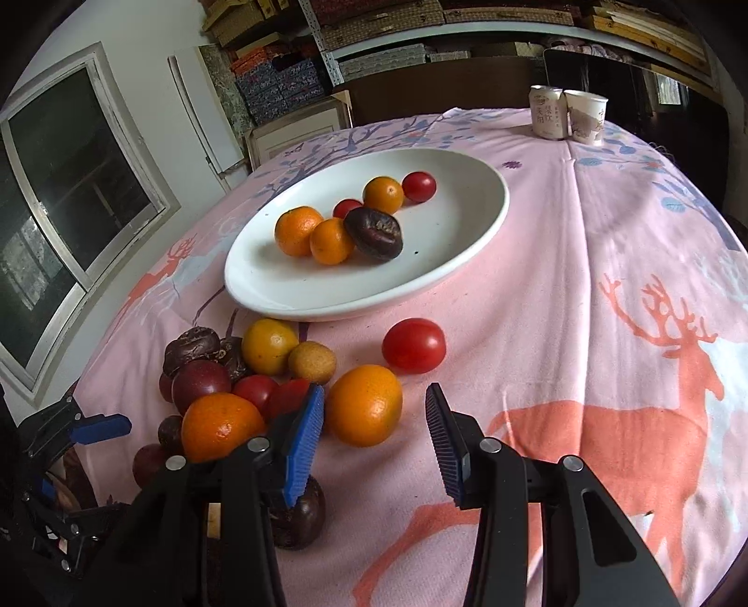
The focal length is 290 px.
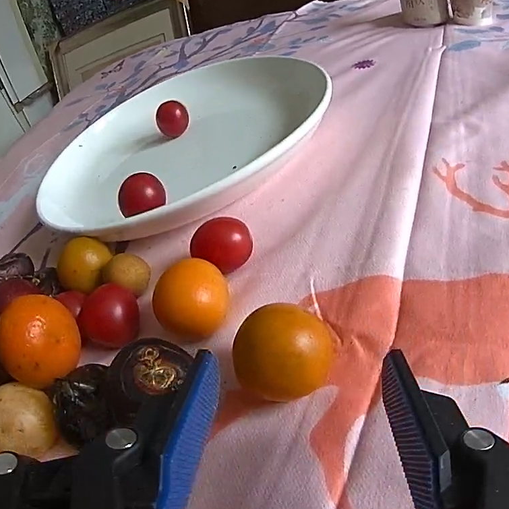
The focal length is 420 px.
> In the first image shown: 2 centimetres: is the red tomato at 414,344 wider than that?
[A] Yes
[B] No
A
